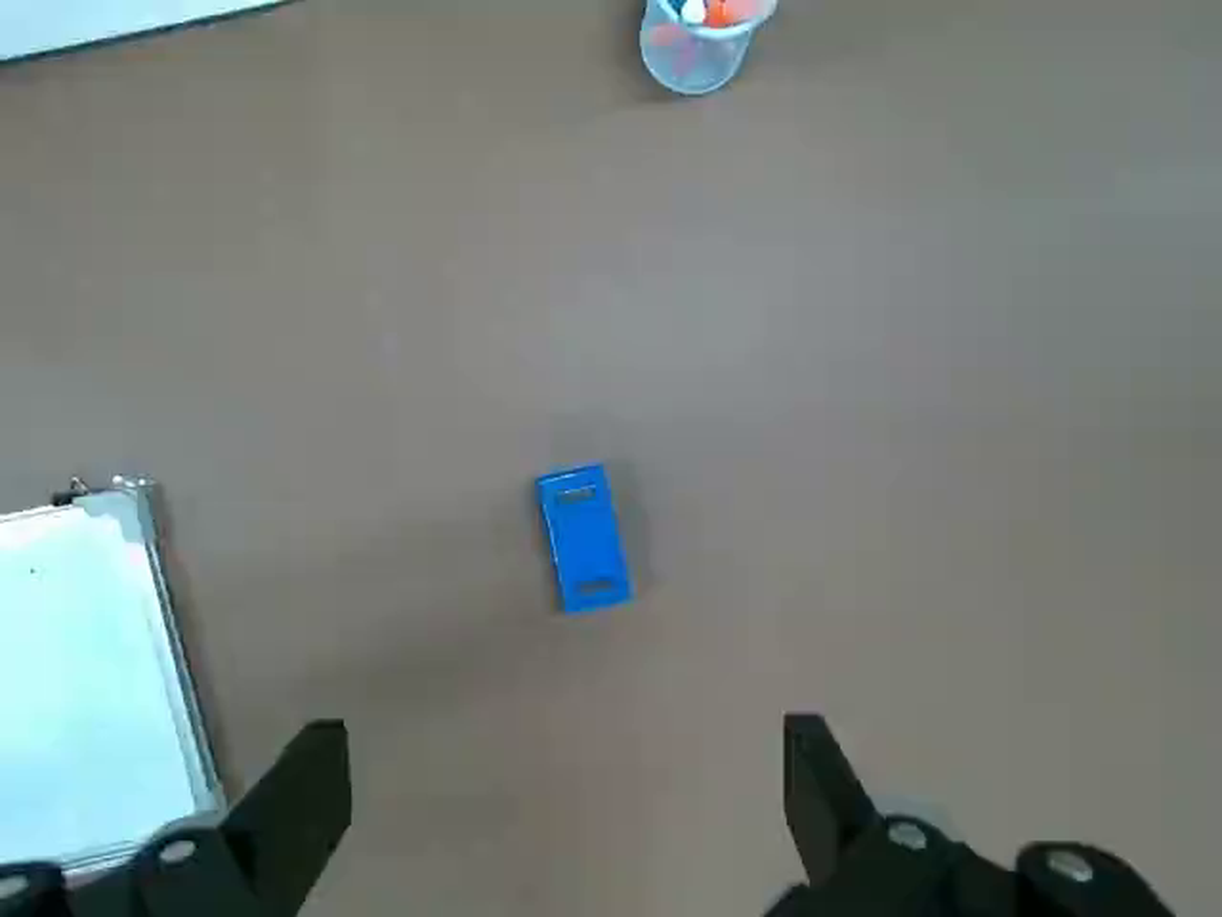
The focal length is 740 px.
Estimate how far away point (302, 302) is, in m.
0.573
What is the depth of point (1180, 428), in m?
0.604
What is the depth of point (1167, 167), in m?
0.588
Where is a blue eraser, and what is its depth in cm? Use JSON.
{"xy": [575, 497], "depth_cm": 56.1}
